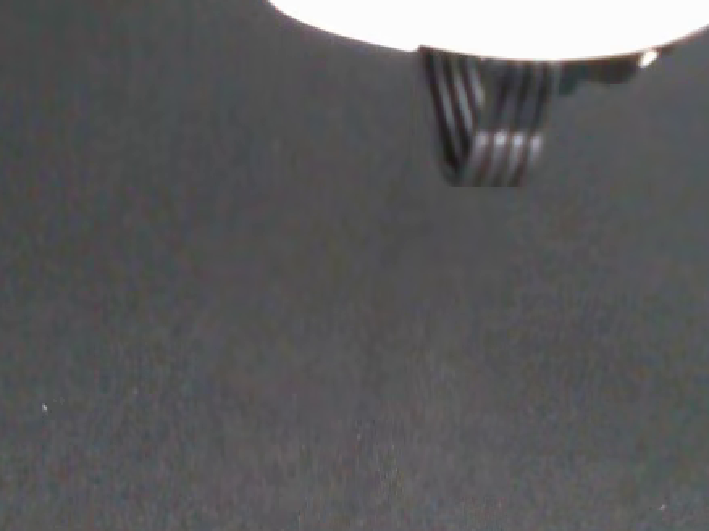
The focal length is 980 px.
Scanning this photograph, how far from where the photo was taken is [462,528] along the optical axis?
0.246 m

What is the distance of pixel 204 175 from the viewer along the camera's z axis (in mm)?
240

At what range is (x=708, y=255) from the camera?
253mm

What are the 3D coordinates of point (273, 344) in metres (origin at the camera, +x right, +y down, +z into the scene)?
(-0.020, 0.020, 0.241)

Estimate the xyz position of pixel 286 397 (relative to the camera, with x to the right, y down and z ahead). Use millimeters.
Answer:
(-17, 33, 241)

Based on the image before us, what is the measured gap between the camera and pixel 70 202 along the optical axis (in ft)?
0.776

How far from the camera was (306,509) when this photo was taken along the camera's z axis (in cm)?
24.1

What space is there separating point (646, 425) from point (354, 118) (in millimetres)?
105

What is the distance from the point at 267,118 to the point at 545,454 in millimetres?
108

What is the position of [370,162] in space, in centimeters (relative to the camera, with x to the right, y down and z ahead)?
(0.4, -2.6, 24.4)

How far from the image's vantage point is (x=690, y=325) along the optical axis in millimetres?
252

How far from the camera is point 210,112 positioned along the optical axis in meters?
0.240

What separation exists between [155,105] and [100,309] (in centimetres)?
5.1

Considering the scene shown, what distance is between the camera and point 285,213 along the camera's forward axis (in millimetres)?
242

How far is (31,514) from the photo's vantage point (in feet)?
0.769

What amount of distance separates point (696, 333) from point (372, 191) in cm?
8.8

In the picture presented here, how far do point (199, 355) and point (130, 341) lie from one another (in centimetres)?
1.7

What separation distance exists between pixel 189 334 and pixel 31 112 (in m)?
0.066
